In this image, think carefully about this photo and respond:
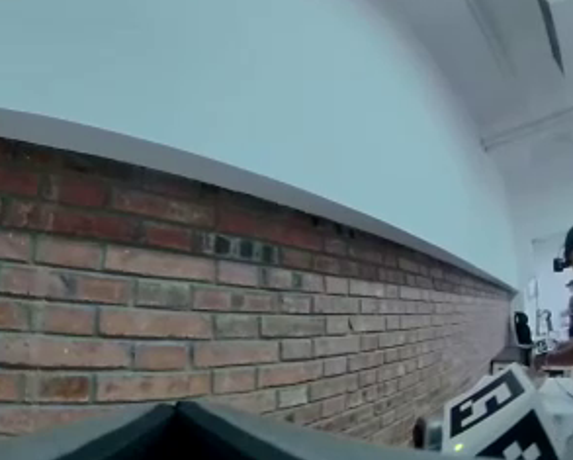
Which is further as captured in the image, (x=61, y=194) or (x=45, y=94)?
(x=61, y=194)

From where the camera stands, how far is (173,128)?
0.44 metres

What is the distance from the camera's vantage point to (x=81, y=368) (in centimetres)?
37.1

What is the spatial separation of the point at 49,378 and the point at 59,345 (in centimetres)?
5.9

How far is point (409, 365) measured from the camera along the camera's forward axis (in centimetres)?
121.5

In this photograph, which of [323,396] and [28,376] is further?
[323,396]

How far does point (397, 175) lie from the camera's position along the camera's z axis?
40.89 inches

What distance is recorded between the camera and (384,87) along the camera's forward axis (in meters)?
1.19

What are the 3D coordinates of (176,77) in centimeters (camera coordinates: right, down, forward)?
(-17.1, -27.0, 46.3)

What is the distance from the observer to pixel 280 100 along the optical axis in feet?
2.14

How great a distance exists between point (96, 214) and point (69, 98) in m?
0.21

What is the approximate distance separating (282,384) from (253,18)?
2.962ft

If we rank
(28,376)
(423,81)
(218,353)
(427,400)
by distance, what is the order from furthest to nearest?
(423,81), (427,400), (218,353), (28,376)

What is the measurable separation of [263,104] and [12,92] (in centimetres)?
46.0

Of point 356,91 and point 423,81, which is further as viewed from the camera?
point 423,81

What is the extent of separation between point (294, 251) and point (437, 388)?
1264 millimetres

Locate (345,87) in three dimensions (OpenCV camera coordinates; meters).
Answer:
(0.195, -0.431, 0.914)

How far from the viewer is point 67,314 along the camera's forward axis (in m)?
0.38

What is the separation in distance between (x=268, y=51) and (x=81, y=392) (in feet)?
2.70

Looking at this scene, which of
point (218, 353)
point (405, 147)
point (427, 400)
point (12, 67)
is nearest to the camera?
point (12, 67)

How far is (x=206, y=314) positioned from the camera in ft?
1.87

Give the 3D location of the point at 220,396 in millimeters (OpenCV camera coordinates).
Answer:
(-121, 349, 554)

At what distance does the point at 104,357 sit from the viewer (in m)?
0.40
